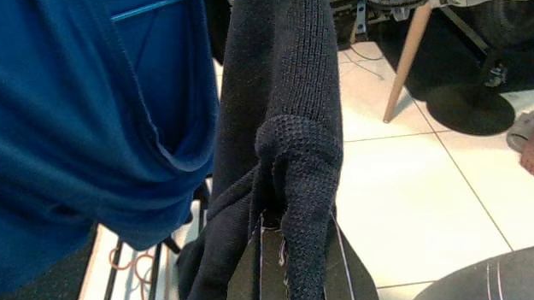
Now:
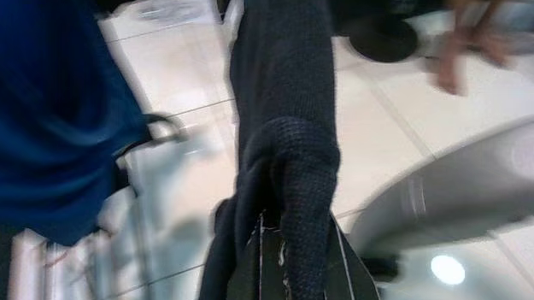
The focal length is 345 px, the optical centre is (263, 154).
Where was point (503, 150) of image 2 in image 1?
out of view
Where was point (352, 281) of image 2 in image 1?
on the gripper
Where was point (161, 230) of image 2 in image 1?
hidden
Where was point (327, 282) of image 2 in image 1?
on the gripper
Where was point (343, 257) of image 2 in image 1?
on the gripper
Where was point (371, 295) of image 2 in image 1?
on the gripper
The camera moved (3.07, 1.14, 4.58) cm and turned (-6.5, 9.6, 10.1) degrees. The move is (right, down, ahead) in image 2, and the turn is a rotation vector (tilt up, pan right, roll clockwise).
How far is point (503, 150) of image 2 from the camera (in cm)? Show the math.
Same point in image 1: out of view, so can't triangulate
Depth ≈ 32.3 cm
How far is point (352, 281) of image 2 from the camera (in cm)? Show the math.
Same point in image 1: it moves with the camera, so can't triangulate
Depth ≈ 7.0 cm
